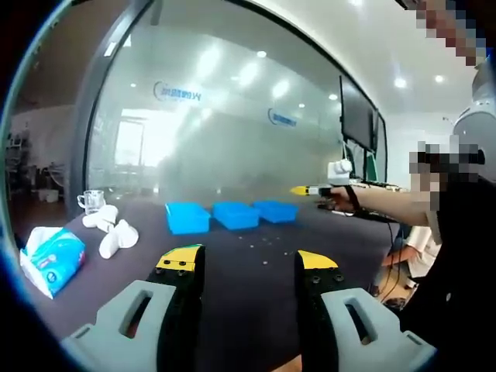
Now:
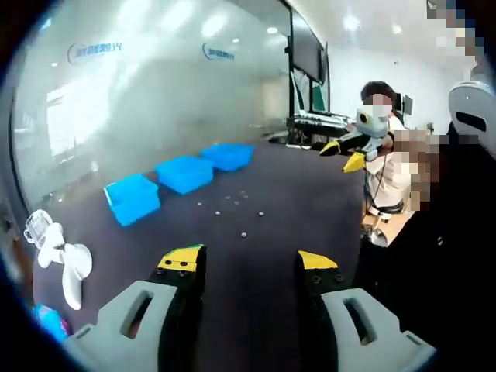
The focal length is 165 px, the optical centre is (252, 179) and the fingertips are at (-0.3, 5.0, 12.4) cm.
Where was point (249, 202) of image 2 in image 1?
[281, 245]
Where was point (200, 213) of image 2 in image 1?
[238, 243]
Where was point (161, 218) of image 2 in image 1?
[206, 238]
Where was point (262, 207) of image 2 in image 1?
[289, 249]
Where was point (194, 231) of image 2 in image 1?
[229, 254]
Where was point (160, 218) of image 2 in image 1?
[205, 238]
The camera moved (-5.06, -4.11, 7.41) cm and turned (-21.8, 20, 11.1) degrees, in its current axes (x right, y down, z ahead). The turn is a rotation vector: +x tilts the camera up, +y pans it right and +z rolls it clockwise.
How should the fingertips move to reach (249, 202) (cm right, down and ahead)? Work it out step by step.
In image 1: (281, 245)
Lens distortion: too large to triangulate
Depth by eye ≈ 35.0 cm
Right of the camera = (x - centre x) × depth / focal length = (249 - 252) × 35.0 / 165 = -0.6 cm
Down from the camera = (y - centre y) × depth / focal length = (202 - 179) × 35.0 / 165 = 4.9 cm
From the fingertips = (right, down, depth) - fingertips = (-0.6, 4.9, 35.0) - (-0.3, 5.0, 12.4) = (-0.3, -0.1, 22.6) cm
Is that point where the fingertips would close? no
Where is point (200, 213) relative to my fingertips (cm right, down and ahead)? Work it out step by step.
In image 1: (238, 243)
Lens distortion: too large to triangulate
Depth by eye ≈ 31.5 cm
Right of the camera ≈ -10.6 cm
Down from the camera ≈ 6.8 cm
From the fingertips = (right, down, depth) - fingertips = (-10.6, 6.8, 31.5) - (-0.3, 5.0, 12.4) = (-10.3, 1.8, 19.1) cm
Is that point where the fingertips would close? no
